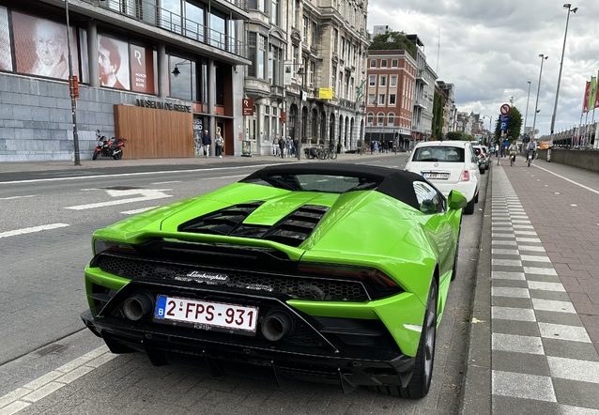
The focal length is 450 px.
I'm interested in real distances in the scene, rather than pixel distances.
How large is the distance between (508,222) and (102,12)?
22.2 m

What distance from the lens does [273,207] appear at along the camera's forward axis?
2828 millimetres

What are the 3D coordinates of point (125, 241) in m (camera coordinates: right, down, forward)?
(-0.92, 0.18, 2.41)

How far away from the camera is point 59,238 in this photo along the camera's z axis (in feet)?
20.8

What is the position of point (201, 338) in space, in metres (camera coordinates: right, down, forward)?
(-0.46, 0.61, 2.12)

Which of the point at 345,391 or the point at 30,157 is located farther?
the point at 30,157

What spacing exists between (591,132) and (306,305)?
68867 millimetres

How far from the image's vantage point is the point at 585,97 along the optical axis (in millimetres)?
43781

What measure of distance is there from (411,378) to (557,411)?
82 cm

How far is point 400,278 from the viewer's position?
6.95ft

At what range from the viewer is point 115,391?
8.48 ft

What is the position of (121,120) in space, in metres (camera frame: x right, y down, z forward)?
(-9.90, -4.83, 25.27)

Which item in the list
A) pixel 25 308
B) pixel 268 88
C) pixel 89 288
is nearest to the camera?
pixel 89 288

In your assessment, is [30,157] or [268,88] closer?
[30,157]

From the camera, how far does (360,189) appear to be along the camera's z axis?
3.25 m

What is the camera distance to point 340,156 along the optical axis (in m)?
50.0

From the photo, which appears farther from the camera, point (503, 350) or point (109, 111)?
point (109, 111)

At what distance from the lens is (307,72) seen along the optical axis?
170 ft

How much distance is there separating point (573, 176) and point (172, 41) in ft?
78.7

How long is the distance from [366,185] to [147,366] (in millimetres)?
1911

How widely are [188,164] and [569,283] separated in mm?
21489

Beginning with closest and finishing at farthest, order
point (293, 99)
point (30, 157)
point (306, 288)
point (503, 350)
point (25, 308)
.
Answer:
point (306, 288)
point (503, 350)
point (25, 308)
point (30, 157)
point (293, 99)

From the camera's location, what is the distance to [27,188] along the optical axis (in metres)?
11.5
